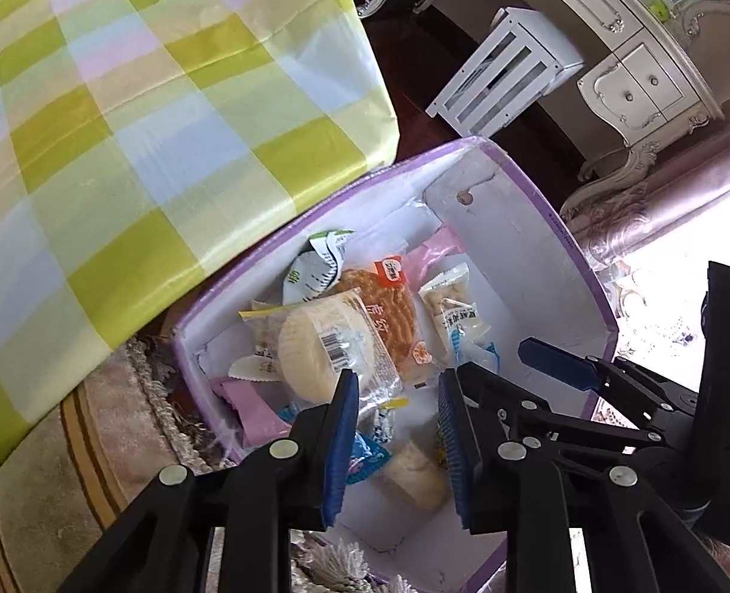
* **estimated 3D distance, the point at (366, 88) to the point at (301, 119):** 52 mm
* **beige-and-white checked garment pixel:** no beige-and-white checked garment in view
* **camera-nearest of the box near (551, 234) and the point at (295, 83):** the point at (295, 83)
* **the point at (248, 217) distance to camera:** 166 mm
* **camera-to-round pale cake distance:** 223 mm
